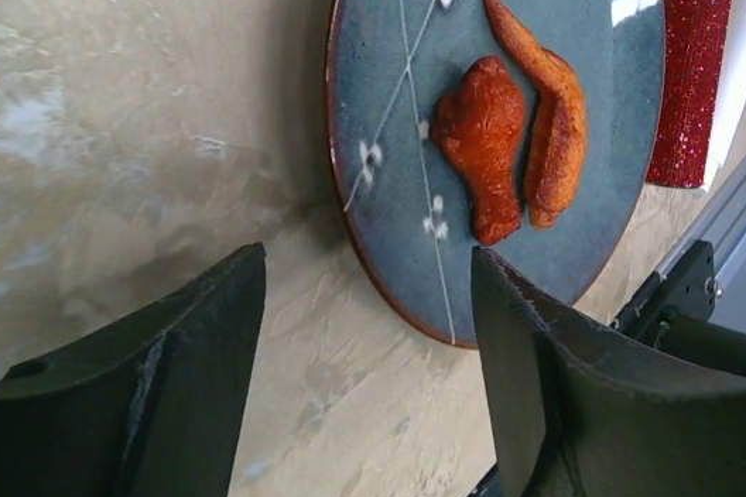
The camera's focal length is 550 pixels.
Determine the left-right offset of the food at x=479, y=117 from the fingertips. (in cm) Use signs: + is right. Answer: +4
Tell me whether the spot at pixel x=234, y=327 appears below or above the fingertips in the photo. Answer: below
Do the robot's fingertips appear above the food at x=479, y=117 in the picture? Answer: no
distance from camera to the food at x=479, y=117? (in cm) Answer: 19
